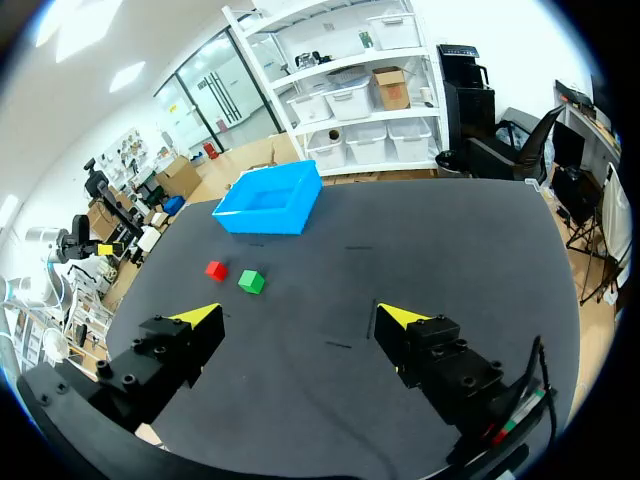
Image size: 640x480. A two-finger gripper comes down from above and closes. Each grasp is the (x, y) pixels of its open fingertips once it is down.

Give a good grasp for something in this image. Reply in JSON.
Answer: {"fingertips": [[249, 298], [259, 271]]}

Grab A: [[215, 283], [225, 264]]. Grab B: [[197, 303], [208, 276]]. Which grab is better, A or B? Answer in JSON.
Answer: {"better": "A", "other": "misses"}

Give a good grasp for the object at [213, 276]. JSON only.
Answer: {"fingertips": [[205, 278], [232, 267]]}

